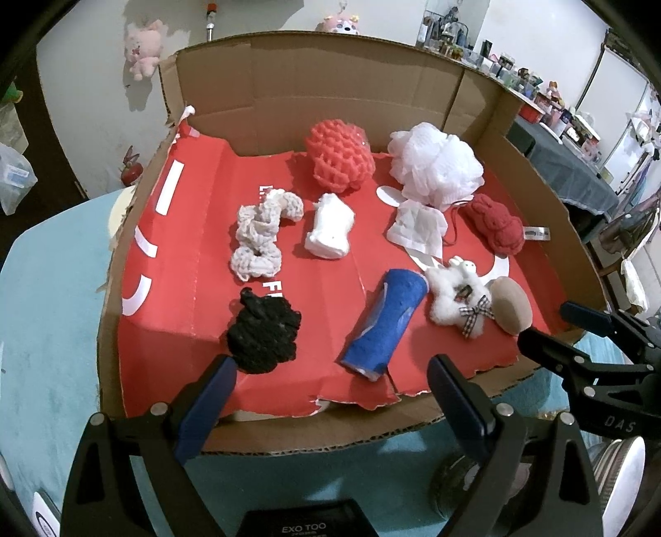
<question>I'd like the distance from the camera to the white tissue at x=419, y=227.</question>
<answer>about 7.4 inches</answer>
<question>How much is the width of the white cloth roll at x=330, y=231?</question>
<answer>about 1.1 inches</answer>
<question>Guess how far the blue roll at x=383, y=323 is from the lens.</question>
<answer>about 5.7 inches</answer>
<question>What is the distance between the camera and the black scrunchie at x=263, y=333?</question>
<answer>about 4.8 inches</answer>
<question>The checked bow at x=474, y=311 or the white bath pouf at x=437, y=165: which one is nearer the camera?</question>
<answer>the checked bow</answer>
